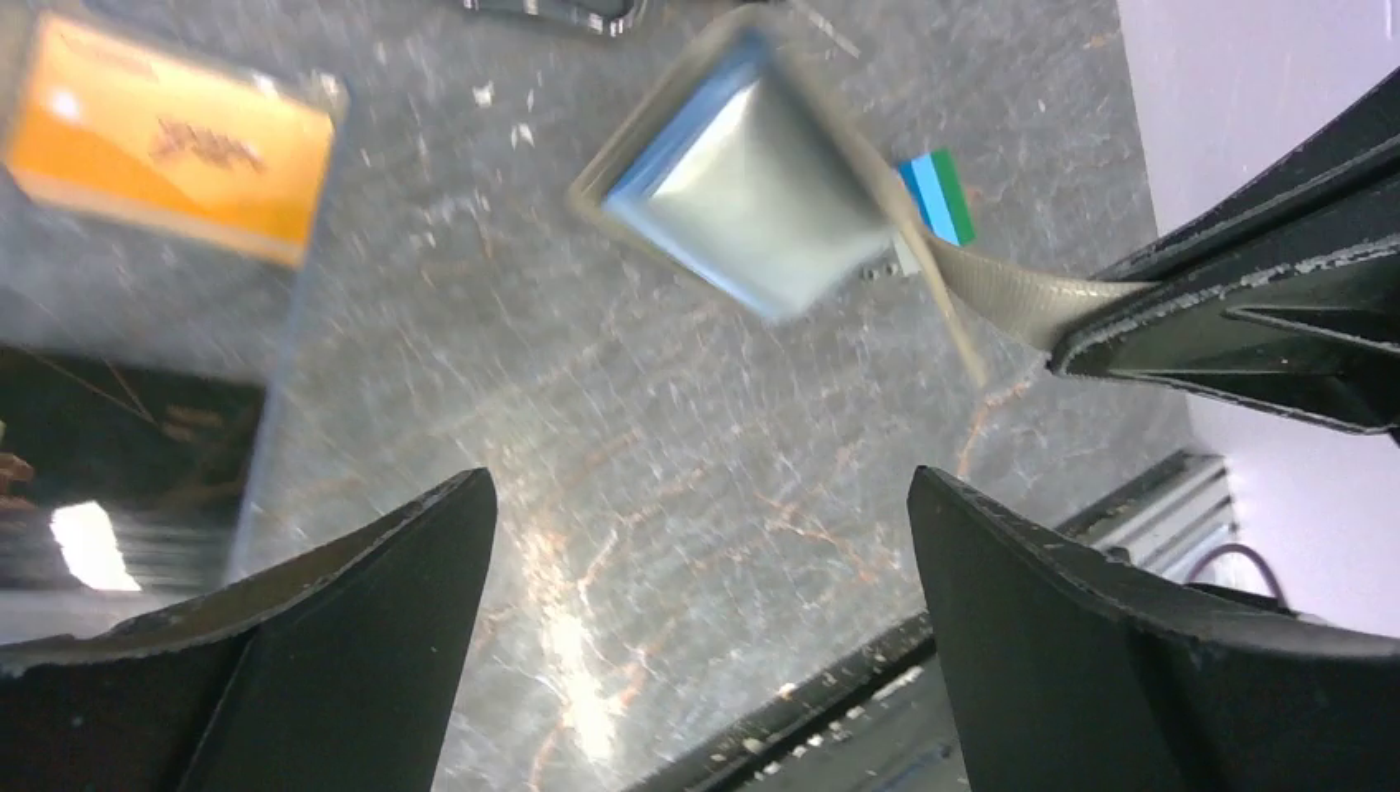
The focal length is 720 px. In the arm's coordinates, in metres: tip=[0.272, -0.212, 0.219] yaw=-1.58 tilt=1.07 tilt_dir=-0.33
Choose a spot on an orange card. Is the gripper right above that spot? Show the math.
Orange card: pixel (157, 144)
Spot straight below the gripper: (478, 479)
Offset right in the picture ~ -0.122 m
Offset up in the picture ~ 0.118 m
Picture right, in the arm's axes = (cos(yaw), sin(yaw)) = (cos(-1.58), sin(-1.58)) = (-0.009, -1.000)
Picture up, in the arm's axes = (-sin(yaw), cos(yaw)) = (1.000, -0.009)
Move = offset right * picture right + offset up * picture up = -0.122 * (-0.009, -1.000) + 0.118 * (1.000, -0.009) = (0.119, 0.121) m
New position = tip + move = (0.272, -0.212) + (0.119, 0.121) = (0.391, -0.091) m
Distance to move = sqrt(0.119**2 + 0.121**2) = 0.170 m
Lined up (within 0.02 m)? 0.170 >= 0.02, so no
